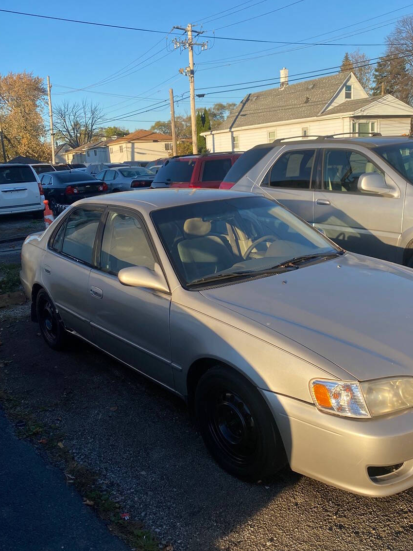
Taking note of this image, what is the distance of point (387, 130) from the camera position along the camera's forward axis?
32.3m

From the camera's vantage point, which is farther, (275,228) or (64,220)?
(64,220)

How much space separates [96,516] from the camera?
2812 mm

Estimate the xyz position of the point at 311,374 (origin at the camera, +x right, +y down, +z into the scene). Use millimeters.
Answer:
(509, 481, 2580)

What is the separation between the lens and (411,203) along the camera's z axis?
5.76 metres

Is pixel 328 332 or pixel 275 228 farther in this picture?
pixel 275 228

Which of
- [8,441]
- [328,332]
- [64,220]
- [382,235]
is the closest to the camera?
[328,332]

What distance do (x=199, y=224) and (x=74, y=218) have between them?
5.05ft

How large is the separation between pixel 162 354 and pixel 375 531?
1.63 m

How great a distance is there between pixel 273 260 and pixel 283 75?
38.8 m

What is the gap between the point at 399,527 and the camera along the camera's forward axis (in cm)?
262

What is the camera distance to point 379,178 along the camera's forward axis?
5903 mm

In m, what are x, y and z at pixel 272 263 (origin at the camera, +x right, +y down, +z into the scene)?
(0.48, -0.09, 3.83)

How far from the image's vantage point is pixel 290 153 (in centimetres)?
714

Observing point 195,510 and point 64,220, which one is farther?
point 64,220

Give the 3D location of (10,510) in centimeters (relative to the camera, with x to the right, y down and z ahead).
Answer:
(-106, 128, 290)

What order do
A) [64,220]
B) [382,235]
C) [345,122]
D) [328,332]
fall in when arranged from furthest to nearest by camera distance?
1. [345,122]
2. [382,235]
3. [64,220]
4. [328,332]

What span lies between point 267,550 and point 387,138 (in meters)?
5.48

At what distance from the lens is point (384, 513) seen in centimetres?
273

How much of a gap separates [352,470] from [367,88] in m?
65.3

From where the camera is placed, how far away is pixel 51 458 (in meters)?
3.40

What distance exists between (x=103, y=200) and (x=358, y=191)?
10.7ft

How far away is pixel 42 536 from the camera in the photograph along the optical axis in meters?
2.68
